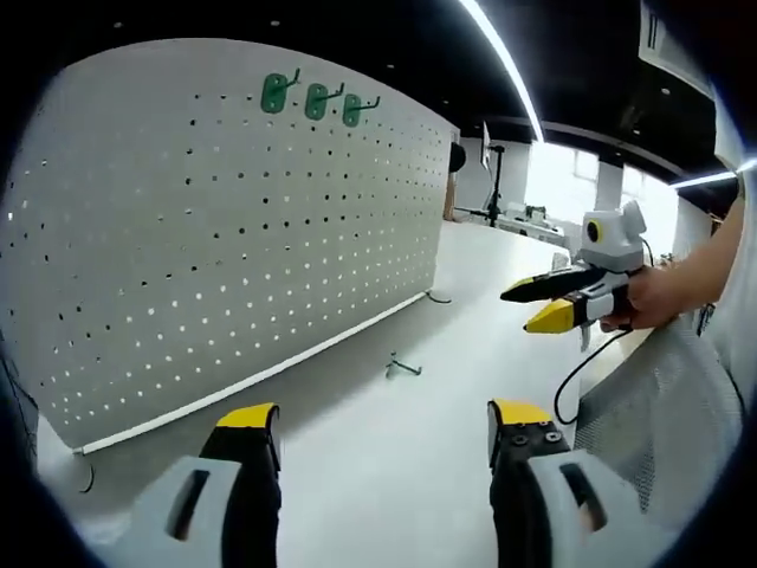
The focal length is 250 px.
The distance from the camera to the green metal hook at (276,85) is 6.5 inches.
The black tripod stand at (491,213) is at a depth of 81.4 inches.
